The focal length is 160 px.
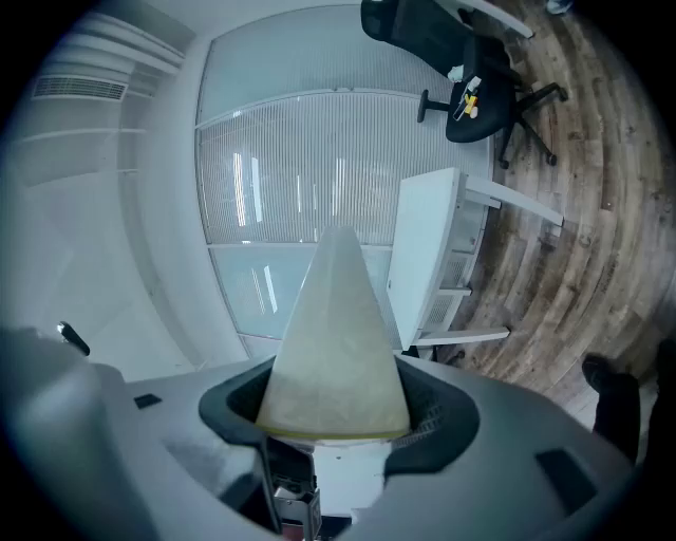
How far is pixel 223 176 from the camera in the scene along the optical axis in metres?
0.939

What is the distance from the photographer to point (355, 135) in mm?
806

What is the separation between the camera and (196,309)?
1.501 m

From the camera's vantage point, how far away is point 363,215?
3.358 feet

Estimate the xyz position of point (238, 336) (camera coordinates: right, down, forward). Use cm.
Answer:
(-118.3, 75.8, 159.5)

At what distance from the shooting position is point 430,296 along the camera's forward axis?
55.4 centimetres

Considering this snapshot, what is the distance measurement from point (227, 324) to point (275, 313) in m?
0.710

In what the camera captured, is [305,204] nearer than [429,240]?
No

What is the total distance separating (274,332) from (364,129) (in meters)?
1.869

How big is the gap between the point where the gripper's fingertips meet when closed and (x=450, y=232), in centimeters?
50.9

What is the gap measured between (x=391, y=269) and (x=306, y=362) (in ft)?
3.548

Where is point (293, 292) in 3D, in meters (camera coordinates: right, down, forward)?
(-0.395, 0.176, 1.304)

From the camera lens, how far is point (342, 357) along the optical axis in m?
0.088

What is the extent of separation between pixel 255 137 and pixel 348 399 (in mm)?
1363

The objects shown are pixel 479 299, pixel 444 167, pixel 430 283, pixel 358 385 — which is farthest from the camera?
pixel 479 299

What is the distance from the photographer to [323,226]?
42.36 inches

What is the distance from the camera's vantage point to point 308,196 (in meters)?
0.991

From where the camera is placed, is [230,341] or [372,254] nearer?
[372,254]

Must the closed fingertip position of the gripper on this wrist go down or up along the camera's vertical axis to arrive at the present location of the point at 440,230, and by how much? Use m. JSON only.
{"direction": "up", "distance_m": 0.183}

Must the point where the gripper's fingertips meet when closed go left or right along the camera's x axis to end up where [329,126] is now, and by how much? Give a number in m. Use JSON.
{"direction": "left", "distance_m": 0.062}

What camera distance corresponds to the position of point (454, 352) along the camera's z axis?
51.77 inches

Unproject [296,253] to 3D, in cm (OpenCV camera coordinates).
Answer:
(-32.8, -13.6, 116.5)

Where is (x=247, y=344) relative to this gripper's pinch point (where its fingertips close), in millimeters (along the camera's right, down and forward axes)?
(-1110, 839, 1567)

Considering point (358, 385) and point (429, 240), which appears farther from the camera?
point (429, 240)

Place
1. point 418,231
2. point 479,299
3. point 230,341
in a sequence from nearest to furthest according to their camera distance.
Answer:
point 418,231
point 479,299
point 230,341

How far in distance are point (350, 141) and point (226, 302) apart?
1.762m

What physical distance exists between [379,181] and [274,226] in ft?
2.599
